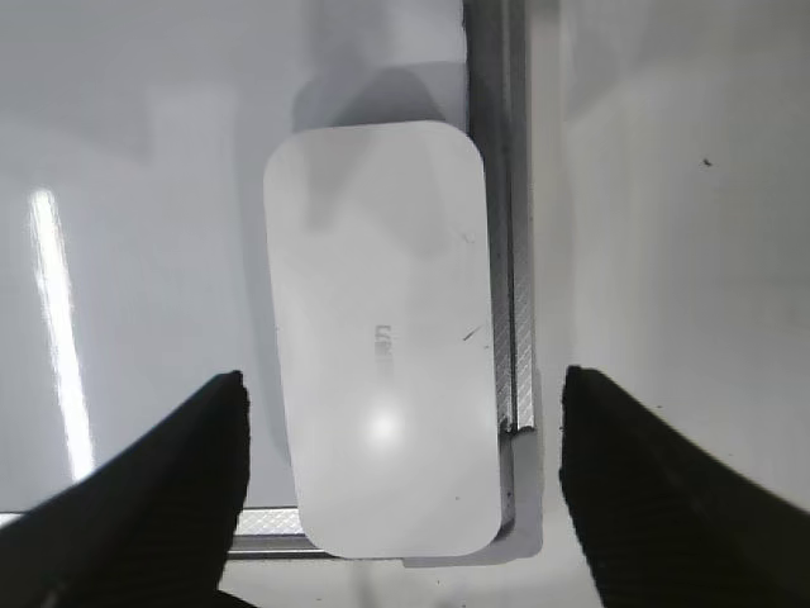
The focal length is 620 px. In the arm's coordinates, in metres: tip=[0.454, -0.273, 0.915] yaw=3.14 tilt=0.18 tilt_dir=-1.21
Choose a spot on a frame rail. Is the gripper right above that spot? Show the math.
Frame rail: at (508, 253)
Going straight down, the gripper lands at: (411, 320)
Error right in the picture ≈ 0.031 m
Error up in the picture ≈ 0.012 m
Picture right, in the arm's axes = (cos(yaw), sin(yaw)) = (cos(3.14), sin(3.14)) = (-1.000, 0.002)
Picture up, in the arm's axes = (-sin(yaw), cos(yaw)) = (-0.002, -1.000)
Move = error right × picture right + error up × picture up = 0.031 × (-1.000, 0.002) + 0.012 × (-0.002, -1.000) = (-0.031, -0.012) m
Goal = tip + move = (0.454, -0.273) + (-0.031, -0.012) = (0.423, -0.285) m
Distance to move = √((-0.031)² + (-0.012)²) = 0.033 m
Lined up (within 0.02 m)? 0.033 ≥ 0.02, so no
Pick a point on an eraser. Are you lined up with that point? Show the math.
Eraser: at (381, 342)
Going straight down, the gripper lands at: (411, 320)
Error right in the picture ≈ -0.008 m
Error up in the picture ≈ -0.006 m
Picture right, in the arm's axes = (cos(yaw), sin(yaw)) = (cos(3.14), sin(3.14)) = (-1.000, 0.002)
Picture up, in the arm's axes = (-sin(yaw), cos(yaw)) = (-0.002, -1.000)
Move = error right × picture right + error up × picture up = -0.008 × (-1.000, 0.002) + (-0.006) × (-0.002, -1.000) = (0.008, 0.006) m
Goal = tip + move = (0.454, -0.273) + (0.008, 0.006) = (0.462, -0.267) m
Distance to move = √(0.008² + 0.006²) = 0.010 m
Lined up (within 0.02 m)? 0.010 < 0.02, so yes
